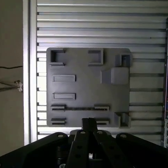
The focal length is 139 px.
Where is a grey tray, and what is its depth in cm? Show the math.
Pixel: (84, 88)
Edge pixels: (46, 87), (129, 87)
Apparent size = 129 - 46 = 83 px
True size ≈ 21.7 cm
Distance from the camera = focal length · true size / apparent size = 139 · 21.7 / 83 = 36.3 cm
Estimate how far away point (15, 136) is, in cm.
115.7
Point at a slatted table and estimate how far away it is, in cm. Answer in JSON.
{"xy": [105, 21], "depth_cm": 35.9}
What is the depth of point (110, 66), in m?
0.357
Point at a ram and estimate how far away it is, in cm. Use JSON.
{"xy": [80, 108], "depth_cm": 36.0}
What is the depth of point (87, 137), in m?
0.110
